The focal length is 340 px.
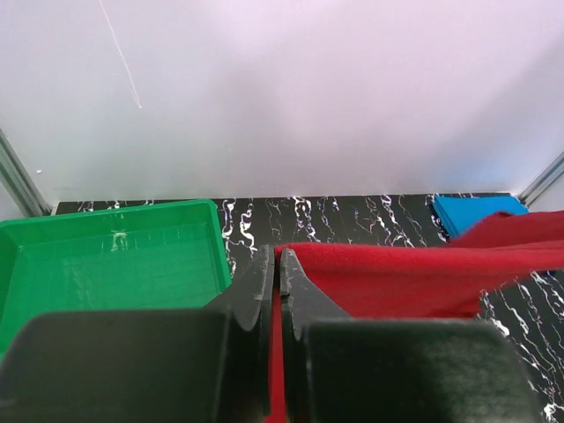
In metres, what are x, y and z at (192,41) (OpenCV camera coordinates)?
(-0.131, -0.250, 0.493)

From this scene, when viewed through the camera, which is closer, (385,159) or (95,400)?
(95,400)

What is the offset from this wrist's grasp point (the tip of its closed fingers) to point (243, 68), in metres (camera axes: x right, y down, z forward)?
(-0.060, -0.249, 0.388)

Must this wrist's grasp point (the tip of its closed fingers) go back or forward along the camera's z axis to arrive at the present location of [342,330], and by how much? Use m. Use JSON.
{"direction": "back", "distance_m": 0.116}

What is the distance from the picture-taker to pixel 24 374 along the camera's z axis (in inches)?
1.20

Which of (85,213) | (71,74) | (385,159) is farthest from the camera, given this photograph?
(385,159)

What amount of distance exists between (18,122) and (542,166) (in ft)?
3.701

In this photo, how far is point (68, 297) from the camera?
0.574 meters

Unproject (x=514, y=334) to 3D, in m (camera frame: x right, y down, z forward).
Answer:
(0.443, 0.230, 0.651)

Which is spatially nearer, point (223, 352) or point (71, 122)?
point (223, 352)

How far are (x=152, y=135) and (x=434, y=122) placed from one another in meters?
0.546

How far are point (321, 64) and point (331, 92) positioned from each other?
2.31 inches

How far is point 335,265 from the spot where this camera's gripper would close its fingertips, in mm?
26

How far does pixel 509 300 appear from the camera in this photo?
70.0 centimetres

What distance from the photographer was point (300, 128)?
648mm

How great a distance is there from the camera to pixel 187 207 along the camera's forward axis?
0.663m

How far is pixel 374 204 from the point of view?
0.825 metres

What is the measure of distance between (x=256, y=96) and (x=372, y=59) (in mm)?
201

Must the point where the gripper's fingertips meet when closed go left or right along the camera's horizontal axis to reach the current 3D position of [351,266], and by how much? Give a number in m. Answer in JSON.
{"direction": "right", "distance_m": 0.033}

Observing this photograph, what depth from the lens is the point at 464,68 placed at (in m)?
0.601

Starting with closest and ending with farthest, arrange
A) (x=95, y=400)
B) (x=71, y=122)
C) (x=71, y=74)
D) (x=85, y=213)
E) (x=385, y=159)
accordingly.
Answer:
(x=95, y=400), (x=71, y=74), (x=71, y=122), (x=85, y=213), (x=385, y=159)

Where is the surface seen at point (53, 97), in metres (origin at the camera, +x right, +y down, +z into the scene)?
(-0.354, -0.181, 0.523)

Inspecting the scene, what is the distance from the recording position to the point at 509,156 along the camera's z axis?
81.1 centimetres

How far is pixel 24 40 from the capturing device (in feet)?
1.499

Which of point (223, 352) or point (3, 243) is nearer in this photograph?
point (223, 352)

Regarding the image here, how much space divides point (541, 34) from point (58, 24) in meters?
0.744

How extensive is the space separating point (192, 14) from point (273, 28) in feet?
0.375
